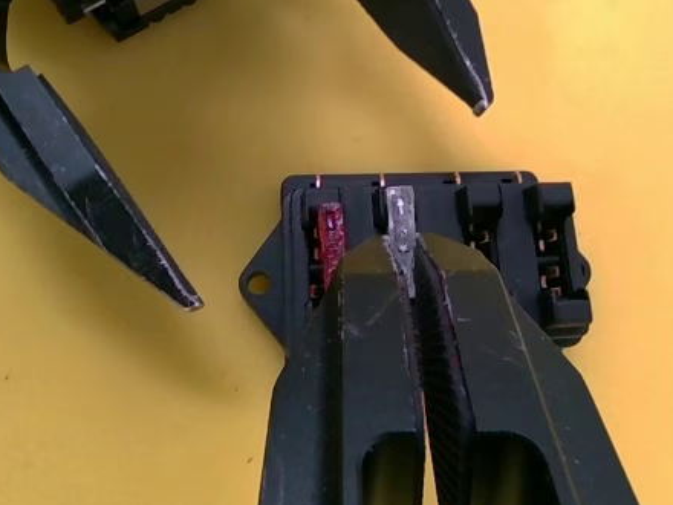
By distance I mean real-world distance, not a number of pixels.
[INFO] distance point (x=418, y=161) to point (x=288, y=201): 1.5 inches
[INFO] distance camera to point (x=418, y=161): 6.3 inches
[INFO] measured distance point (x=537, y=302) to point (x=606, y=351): 1.2 inches
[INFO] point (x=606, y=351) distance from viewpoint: 6.1 inches
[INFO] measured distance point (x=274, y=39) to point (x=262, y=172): 1.6 inches
